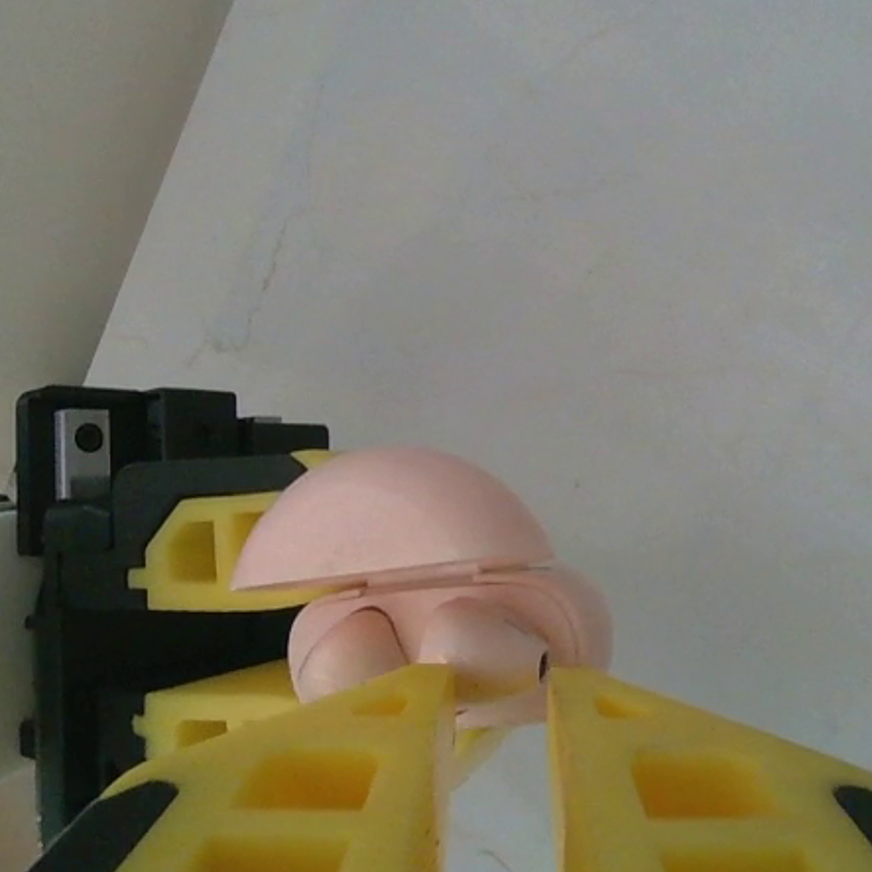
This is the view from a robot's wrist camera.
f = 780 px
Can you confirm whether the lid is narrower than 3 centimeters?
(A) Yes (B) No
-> (A) Yes
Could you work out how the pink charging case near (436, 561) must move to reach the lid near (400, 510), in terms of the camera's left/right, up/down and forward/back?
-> Left 0.5 centimeters / up 0.6 centimeters / forward 0.2 centimeters.
